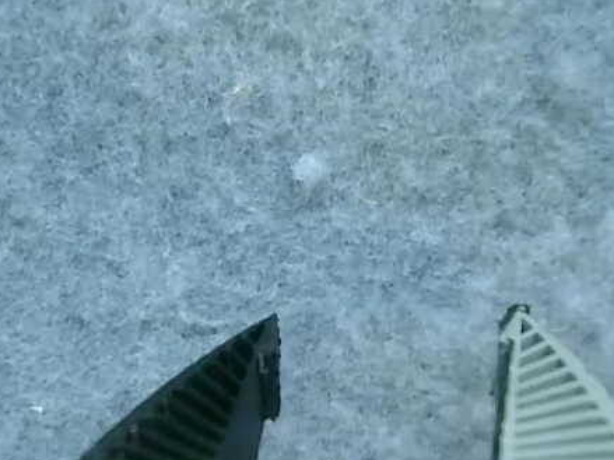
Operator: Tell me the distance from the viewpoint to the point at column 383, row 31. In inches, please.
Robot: 5.3 in or so.
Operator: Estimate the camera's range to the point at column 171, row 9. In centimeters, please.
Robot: Looks like 14.3 cm.
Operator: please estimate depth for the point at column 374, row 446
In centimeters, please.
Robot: About 14.0 cm.
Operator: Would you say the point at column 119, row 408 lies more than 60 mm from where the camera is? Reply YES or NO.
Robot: YES
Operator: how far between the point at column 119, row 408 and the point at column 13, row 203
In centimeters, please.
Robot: Around 5.5 cm.
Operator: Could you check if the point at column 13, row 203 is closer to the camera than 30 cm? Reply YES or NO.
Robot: YES
